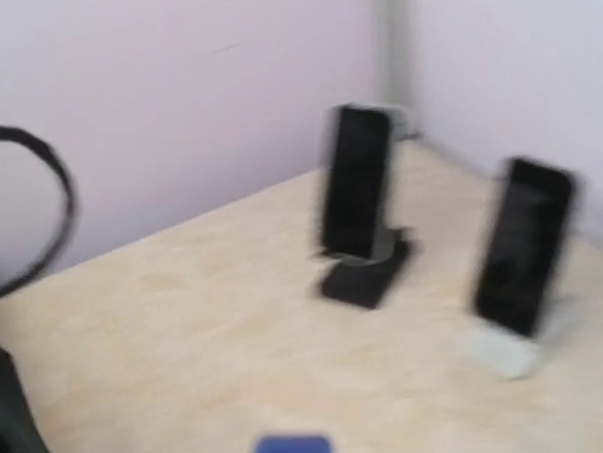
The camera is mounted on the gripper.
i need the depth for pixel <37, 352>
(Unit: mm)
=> 679 mm
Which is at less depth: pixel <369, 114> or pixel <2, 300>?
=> Pixel <369, 114>
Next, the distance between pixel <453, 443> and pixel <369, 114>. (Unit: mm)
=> 301 mm
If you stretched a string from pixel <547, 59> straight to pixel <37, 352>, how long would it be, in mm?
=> 620 mm
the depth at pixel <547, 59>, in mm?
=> 753 mm
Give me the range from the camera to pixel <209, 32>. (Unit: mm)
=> 814 mm
